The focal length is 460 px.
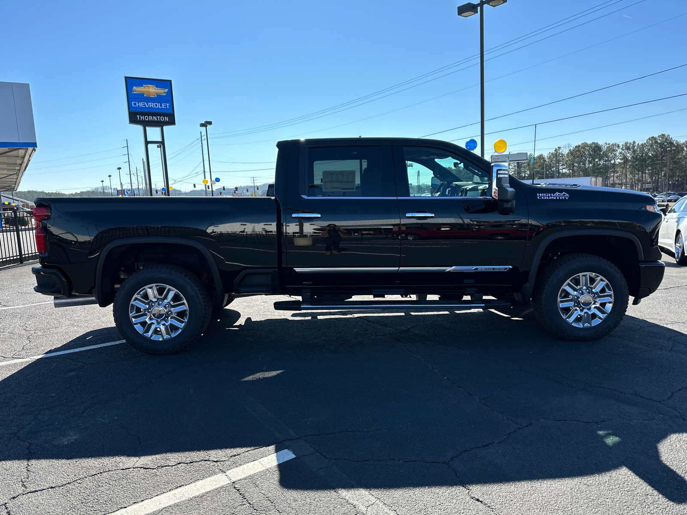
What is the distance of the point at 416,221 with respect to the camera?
4605 millimetres

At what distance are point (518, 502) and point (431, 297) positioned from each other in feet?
15.2

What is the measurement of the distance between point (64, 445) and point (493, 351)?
374 cm

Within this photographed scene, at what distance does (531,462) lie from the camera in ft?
8.93

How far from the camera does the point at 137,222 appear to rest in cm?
449

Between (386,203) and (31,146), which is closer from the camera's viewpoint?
(386,203)

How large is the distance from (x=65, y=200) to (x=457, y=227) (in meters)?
3.89

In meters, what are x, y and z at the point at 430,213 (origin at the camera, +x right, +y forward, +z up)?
(0.88, 4.62, 0.45)

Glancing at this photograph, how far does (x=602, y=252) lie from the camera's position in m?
5.07

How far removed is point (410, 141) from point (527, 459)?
320 centimetres

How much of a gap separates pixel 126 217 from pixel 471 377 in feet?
11.8

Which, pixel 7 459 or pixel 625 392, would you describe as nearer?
pixel 7 459

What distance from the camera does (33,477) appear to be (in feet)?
8.73

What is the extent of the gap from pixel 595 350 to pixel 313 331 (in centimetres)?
304

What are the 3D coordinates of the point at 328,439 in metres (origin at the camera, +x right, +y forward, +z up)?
(-0.10, 3.01, -1.20)

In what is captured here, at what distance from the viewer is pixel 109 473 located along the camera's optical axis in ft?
8.82

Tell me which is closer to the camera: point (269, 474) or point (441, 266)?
point (269, 474)

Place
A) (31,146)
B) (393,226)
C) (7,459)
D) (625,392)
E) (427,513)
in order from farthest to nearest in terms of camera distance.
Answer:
1. (31,146)
2. (393,226)
3. (625,392)
4. (7,459)
5. (427,513)

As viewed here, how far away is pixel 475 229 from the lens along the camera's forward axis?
465 cm

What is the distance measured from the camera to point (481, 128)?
1658 cm

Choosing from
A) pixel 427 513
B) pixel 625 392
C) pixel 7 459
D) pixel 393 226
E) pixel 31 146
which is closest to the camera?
pixel 427 513

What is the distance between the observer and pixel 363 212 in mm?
4594

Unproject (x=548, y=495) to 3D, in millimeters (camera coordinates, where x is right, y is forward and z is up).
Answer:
(1089, 2426, -1262)
